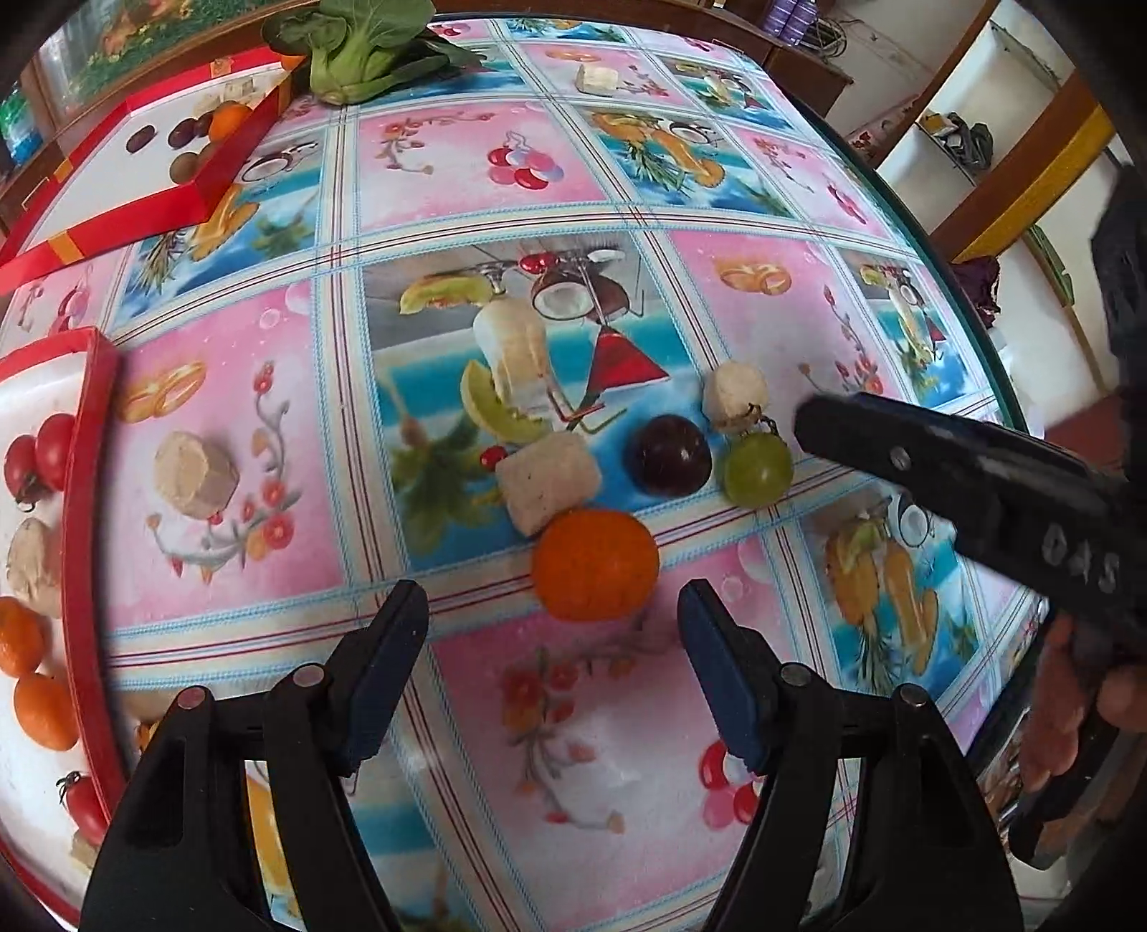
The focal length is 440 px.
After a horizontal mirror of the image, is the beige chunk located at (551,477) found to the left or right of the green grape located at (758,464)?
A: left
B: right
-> B: right
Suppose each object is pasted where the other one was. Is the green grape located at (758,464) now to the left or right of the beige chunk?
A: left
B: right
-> A: left
